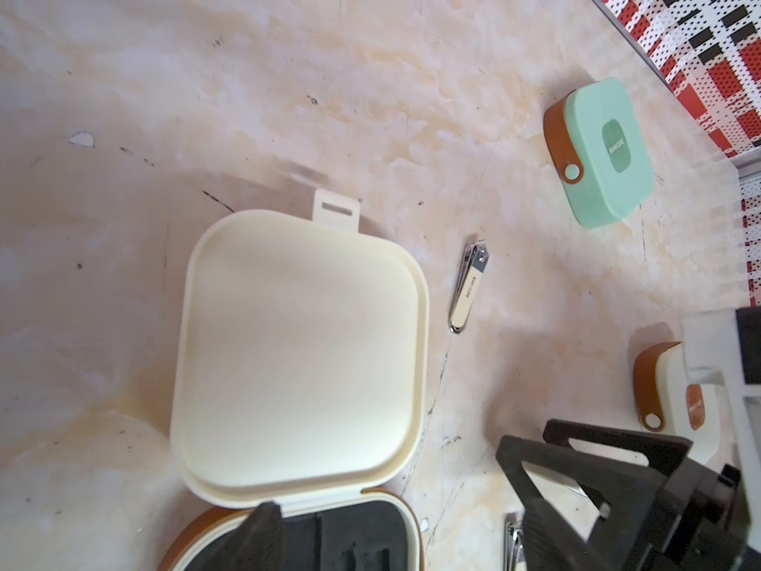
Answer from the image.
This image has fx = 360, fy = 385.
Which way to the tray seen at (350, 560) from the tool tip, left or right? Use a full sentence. Relative to the gripper, the tray seen at (350, 560) is on the left.
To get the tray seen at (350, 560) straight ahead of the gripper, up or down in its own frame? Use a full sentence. In gripper coordinates, pointing straight at the tray seen at (350, 560) requires the gripper to move down.
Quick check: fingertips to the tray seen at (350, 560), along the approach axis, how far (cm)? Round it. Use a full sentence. For the fingertips to be even with the tray seen at (350, 560), the arm must advance 3 centimetres.
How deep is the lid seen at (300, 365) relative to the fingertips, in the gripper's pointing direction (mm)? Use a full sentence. Counting only the direction the gripper points, the lid seen at (300, 365) is ahead of the jaw tips by 62 millimetres.
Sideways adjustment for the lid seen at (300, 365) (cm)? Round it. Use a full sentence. Seen from the wrist camera, the lid seen at (300, 365) is offset from the fingertips by 4 centimetres to the left.
